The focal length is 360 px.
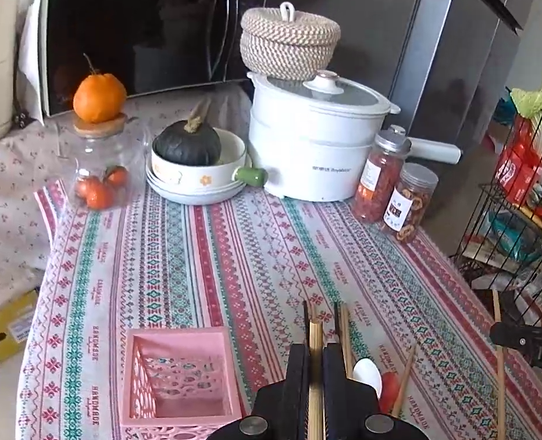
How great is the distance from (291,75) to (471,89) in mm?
690

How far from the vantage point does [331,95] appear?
0.548 m

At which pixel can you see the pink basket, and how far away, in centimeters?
[179,377], 27.3 centimeters

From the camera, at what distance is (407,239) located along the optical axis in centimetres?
54.7

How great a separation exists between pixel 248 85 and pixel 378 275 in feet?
1.937

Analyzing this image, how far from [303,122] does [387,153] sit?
0.133 metres

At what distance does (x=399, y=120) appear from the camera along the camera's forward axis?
739 mm

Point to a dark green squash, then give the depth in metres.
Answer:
(188, 143), 0.510 metres

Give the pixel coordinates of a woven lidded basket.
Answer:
(288, 40)

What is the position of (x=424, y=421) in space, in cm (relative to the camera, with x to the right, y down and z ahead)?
(15.0, 20.1, 29.1)

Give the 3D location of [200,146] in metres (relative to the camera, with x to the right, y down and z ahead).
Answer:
(-0.105, -0.109, 0.516)

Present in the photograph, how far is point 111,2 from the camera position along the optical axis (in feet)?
1.527

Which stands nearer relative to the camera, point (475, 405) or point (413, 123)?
point (475, 405)

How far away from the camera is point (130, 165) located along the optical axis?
55.9 cm

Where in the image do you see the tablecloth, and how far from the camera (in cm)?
[223,267], 45.0 cm

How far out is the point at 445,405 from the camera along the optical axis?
1.007ft

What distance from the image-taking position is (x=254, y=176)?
52.2 cm

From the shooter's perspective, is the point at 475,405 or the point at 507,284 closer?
the point at 475,405

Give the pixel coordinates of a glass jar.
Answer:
(101, 162)

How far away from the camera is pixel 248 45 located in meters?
0.546

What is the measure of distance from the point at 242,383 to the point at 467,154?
137.5 centimetres

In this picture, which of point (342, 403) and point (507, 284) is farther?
point (507, 284)

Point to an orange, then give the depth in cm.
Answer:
(98, 96), 44.2 cm
